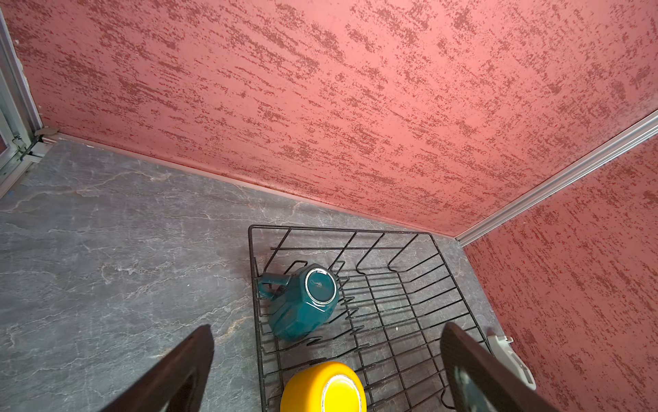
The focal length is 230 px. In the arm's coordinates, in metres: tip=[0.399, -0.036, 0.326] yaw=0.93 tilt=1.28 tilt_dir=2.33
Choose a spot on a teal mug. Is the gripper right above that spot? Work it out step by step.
Teal mug: pixel (305, 296)
Spot straight below the gripper: (207, 407)
Error right in the image ≈ 0.066 m
Error up in the image ≈ 0.095 m
Image right, in the arm's axes = (cos(yaw), sin(yaw)) = (cos(0.93), sin(0.93)) = (0.598, 0.802)
Image up, in the arm's axes = (-sin(yaw), cos(yaw)) = (-0.802, 0.598)
Move = error right * image right + error up * image up = 0.066 * (0.598, 0.802) + 0.095 * (-0.802, 0.598) = (-0.037, 0.110) m
Goal = tip + move = (0.399, -0.036) + (-0.037, 0.110) = (0.362, 0.074) m
Distance to move = sqrt((-0.037)^2 + 0.110^2) = 0.116 m
Lined up (within 0.02 m)? 0.116 >= 0.02, so no
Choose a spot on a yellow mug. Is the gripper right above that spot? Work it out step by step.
Yellow mug: pixel (325, 388)
Spot straight below the gripper: (207, 407)
Error right in the image ≈ 0.103 m
Error up in the image ≈ 0.011 m
Image right, in the arm's axes = (cos(yaw), sin(yaw)) = (cos(0.93), sin(0.93)) = (0.598, 0.802)
Image up, in the arm's axes = (-sin(yaw), cos(yaw)) = (-0.802, 0.598)
Move = error right * image right + error up * image up = 0.103 * (0.598, 0.802) + 0.011 * (-0.802, 0.598) = (0.053, 0.089) m
Goal = tip + move = (0.399, -0.036) + (0.053, 0.089) = (0.452, 0.053) m
Distance to move = sqrt(0.053^2 + 0.089^2) = 0.104 m
Lined up (within 0.02 m)? 0.104 >= 0.02, so no
